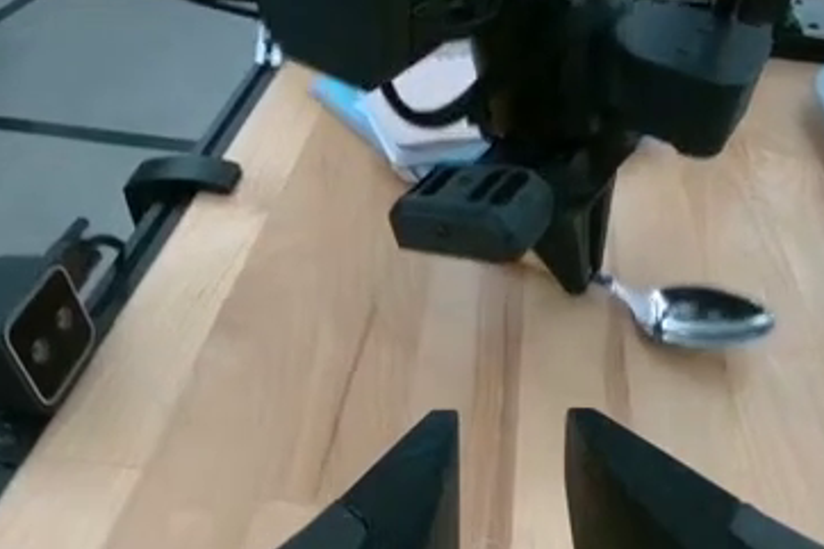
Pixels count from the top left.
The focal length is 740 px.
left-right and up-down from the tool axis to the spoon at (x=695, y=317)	103 mm to the right / 60 mm down
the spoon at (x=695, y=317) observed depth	325 mm
